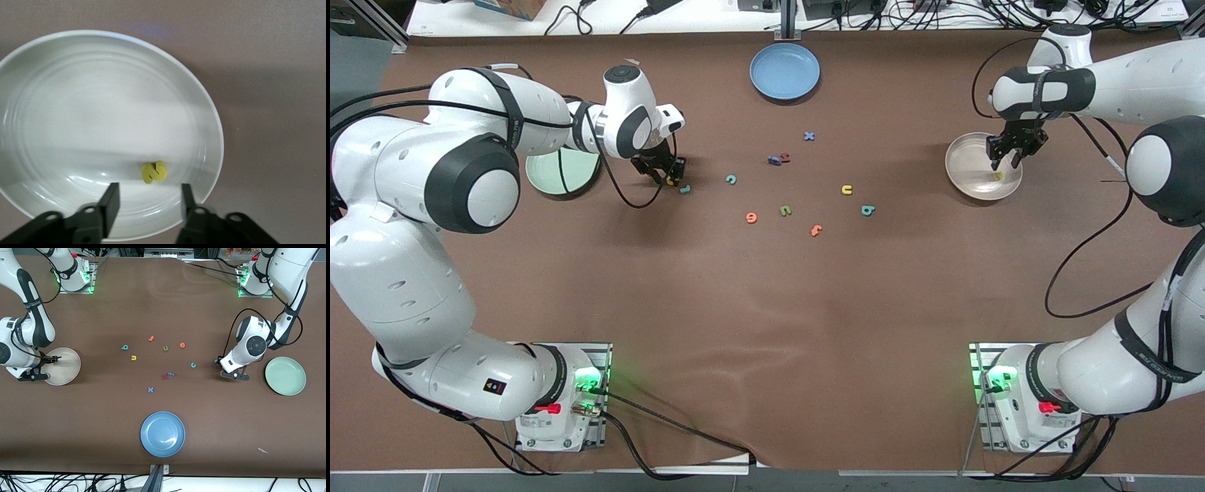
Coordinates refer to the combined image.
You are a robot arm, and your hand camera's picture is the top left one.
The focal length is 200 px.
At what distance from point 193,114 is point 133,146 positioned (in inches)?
2.47

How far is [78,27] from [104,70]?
35 millimetres

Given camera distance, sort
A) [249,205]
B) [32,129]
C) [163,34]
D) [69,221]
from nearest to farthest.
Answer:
[69,221]
[163,34]
[32,129]
[249,205]

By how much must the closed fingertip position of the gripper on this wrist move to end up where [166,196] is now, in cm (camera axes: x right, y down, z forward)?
(1.3, 1.5, 3.6)

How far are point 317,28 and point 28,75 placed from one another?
22.2 cm

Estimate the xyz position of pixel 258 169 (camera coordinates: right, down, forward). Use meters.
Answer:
(0.096, 0.048, 0.199)

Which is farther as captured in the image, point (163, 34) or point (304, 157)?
point (304, 157)

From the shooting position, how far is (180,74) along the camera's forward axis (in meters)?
0.143

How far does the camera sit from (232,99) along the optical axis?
0.558ft

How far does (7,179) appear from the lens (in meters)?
0.174

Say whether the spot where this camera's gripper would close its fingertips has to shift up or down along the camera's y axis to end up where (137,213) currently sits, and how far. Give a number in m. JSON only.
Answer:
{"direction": "down", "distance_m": 0.036}

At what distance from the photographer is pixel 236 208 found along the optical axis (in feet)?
0.719

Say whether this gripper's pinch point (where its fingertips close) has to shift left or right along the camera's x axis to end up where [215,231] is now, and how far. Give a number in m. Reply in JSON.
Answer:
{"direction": "right", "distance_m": 0.038}

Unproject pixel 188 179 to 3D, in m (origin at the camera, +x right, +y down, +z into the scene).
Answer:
(0.024, 0.055, 0.190)

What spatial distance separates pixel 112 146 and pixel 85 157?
2.9 cm

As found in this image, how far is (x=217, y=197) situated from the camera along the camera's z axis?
8.36 inches

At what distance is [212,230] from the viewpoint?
10.5cm

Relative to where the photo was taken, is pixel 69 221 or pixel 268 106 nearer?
pixel 69 221

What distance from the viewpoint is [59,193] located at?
0.197 meters

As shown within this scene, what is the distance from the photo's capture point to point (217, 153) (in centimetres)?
16.5

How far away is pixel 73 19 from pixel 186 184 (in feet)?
0.489

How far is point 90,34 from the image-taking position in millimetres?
125

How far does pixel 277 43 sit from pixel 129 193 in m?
0.191

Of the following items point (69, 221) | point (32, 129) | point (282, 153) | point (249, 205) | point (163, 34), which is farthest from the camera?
point (249, 205)

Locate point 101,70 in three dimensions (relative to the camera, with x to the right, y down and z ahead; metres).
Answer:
(-0.049, -0.041, 0.154)

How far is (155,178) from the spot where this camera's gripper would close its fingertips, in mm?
25
